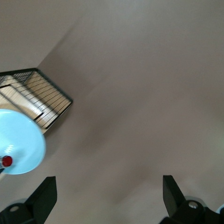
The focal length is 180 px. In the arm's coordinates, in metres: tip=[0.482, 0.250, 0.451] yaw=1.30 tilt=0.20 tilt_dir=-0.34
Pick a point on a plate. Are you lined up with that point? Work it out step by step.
Plate: at (11, 138)
Where the gripper would land: (118, 87)
Gap right in the picture ≈ -0.278 m
Gap up in the picture ≈ -0.098 m
Picture right, in the arm's axes = (cos(yaw), sin(yaw)) = (cos(1.30), sin(1.30)) = (0.267, 0.964)
Picture up, in the arm's axes = (-sin(yaw), cos(yaw)) = (-0.964, 0.267)
Move = gap right × picture right + gap up × picture up = -0.278 × (0.267, 0.964) + (-0.098) × (-0.964, 0.267) = (0.020, -0.294) m
Target = tip + move = (0.482, 0.250) + (0.020, -0.294) = (0.502, -0.044) m
Distance to move = √(0.020² + (-0.294)²) = 0.295 m
Lined up (within 0.02 m)? 0.295 ≥ 0.02, so no
